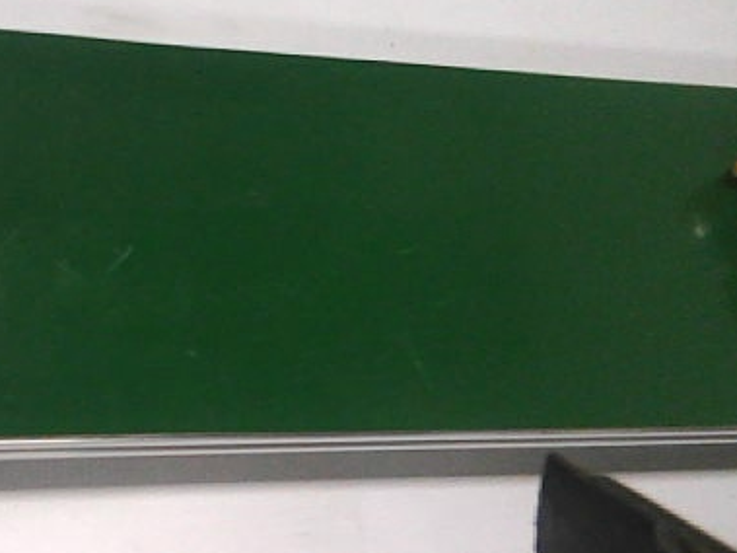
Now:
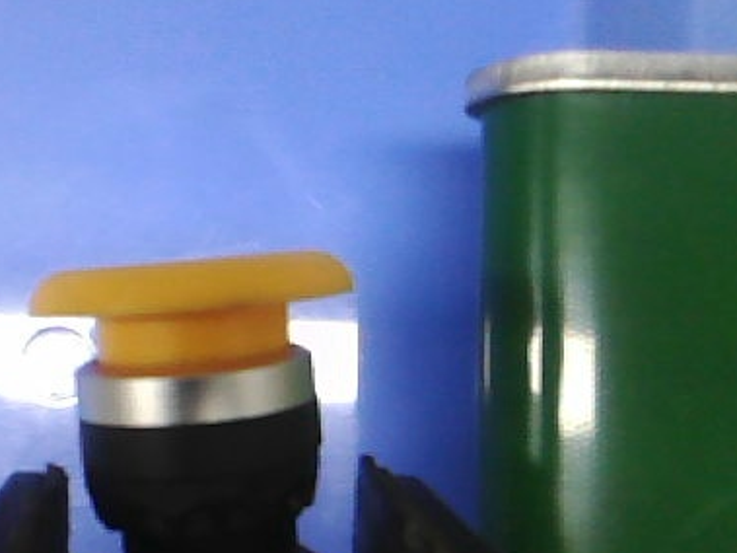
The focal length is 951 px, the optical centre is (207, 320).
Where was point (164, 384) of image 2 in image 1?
out of view
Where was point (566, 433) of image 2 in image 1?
out of view
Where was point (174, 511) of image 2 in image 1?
out of view
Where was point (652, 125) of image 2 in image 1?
out of view
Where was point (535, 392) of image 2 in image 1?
out of view
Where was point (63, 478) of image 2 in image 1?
on the gripper
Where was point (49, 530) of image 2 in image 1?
on the gripper
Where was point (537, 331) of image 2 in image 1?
out of view
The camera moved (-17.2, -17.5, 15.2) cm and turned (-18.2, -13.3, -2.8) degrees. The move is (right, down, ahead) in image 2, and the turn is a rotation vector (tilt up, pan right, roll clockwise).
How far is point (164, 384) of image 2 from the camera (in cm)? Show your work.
Same point in image 1: out of view, so can't triangulate
Depth by eye ≈ 10.8 cm
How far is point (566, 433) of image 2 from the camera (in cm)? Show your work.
Same point in image 1: out of view, so can't triangulate
Depth by eye ≈ 14.1 cm
